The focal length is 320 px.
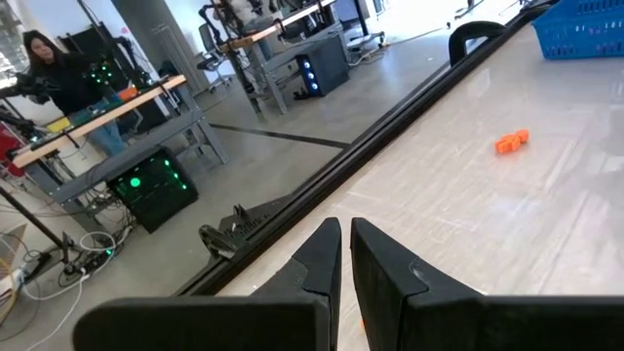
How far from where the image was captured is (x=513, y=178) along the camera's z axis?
302 millimetres

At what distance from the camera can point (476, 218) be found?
0.278 meters

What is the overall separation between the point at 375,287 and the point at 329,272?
0.014 metres

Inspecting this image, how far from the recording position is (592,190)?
0.257m

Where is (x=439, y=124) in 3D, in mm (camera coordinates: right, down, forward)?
(177, -77, 447)

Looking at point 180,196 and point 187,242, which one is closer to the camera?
point 187,242

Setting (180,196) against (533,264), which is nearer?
(533,264)

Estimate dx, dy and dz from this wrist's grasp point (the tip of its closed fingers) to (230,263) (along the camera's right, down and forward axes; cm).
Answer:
(-9.3, 6.5, 20.0)

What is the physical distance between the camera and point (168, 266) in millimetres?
1724

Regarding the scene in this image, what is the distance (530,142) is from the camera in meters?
0.338

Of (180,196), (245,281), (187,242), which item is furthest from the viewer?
(180,196)

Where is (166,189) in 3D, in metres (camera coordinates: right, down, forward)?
(-1.070, 0.080, 2.267)

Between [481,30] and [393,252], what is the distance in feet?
2.331

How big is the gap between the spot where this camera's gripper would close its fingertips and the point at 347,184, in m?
0.296

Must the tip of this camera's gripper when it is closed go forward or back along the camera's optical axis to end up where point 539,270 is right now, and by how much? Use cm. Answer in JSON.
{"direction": "forward", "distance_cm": 10.7}

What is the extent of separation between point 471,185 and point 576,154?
3.90 inches

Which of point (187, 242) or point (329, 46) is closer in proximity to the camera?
point (187, 242)

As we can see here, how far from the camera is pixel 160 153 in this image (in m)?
2.212

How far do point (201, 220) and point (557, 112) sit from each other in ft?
6.421

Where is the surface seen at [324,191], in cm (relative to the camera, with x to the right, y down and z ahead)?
(1.2, 1.6, 39.1)

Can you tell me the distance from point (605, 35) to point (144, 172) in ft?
7.722

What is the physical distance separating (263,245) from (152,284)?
160.8 centimetres

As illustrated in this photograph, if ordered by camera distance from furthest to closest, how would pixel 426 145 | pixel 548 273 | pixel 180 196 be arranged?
1. pixel 180 196
2. pixel 426 145
3. pixel 548 273

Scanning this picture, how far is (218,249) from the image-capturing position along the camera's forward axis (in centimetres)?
33.9

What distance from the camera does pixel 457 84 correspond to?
21.41 inches

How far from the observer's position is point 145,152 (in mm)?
2167

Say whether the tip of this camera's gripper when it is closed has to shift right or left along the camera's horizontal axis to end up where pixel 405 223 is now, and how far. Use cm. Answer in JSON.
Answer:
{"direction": "right", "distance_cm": 7.8}
